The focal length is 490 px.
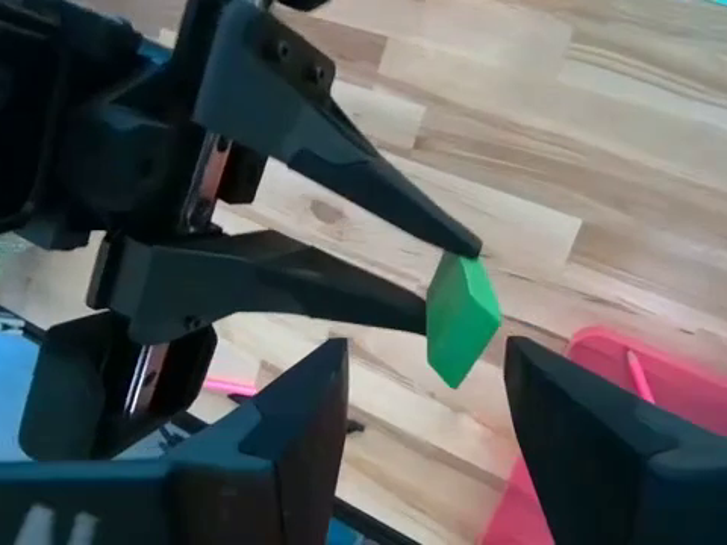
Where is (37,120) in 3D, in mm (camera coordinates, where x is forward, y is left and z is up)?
(123, 80, 37)

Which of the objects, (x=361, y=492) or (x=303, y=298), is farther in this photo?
(x=361, y=492)

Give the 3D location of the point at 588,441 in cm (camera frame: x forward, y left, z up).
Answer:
(7.0, -3.3, -2.5)

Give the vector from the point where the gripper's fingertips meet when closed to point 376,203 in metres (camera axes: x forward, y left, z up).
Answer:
(0.030, 0.012, 0.038)

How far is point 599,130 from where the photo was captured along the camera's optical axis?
34.6 cm

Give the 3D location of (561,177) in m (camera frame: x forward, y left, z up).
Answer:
(0.360, -0.148, 0.071)

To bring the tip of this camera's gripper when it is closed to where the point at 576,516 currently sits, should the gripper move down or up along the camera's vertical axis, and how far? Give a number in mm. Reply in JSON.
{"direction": "down", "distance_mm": 19}

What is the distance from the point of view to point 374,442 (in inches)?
17.40

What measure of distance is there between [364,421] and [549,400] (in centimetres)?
38.0

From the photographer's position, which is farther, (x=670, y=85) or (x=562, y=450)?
(x=670, y=85)

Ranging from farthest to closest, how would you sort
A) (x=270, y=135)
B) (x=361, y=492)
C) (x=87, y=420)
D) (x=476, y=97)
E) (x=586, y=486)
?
(x=361, y=492) → (x=476, y=97) → (x=87, y=420) → (x=270, y=135) → (x=586, y=486)

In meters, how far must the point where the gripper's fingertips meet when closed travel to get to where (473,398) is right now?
0.316

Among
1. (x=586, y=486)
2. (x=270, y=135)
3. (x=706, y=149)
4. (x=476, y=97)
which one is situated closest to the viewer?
(x=586, y=486)

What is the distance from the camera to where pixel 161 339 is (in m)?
0.142

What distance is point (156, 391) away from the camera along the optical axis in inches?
6.67

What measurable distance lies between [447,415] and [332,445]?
1.136 ft

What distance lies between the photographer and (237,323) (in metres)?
0.485

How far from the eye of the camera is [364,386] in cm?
44.0

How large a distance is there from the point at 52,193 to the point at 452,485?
386mm

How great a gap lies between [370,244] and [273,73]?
304mm

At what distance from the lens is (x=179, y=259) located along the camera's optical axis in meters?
0.134

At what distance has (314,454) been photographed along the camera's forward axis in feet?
0.244

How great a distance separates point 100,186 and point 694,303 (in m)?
0.368

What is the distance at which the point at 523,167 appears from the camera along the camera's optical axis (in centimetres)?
36.9

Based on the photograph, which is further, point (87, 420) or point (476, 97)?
point (476, 97)

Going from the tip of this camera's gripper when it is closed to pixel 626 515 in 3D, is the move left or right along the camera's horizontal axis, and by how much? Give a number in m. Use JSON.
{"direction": "right", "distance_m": 0.018}

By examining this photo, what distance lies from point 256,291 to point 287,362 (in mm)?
339
